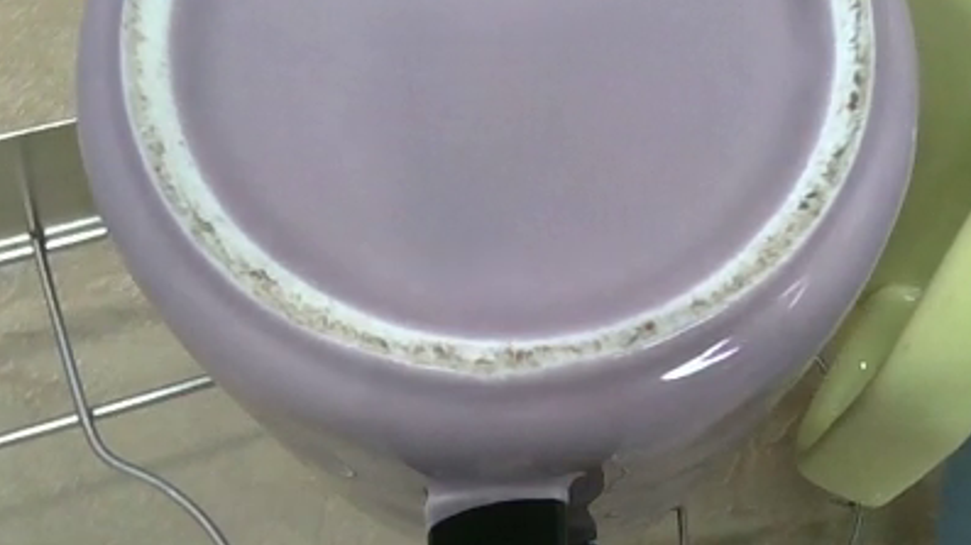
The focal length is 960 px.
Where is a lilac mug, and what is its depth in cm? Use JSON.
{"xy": [500, 123], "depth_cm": 9.3}
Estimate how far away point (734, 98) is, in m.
0.10
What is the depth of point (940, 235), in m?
0.14
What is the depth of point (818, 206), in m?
0.09
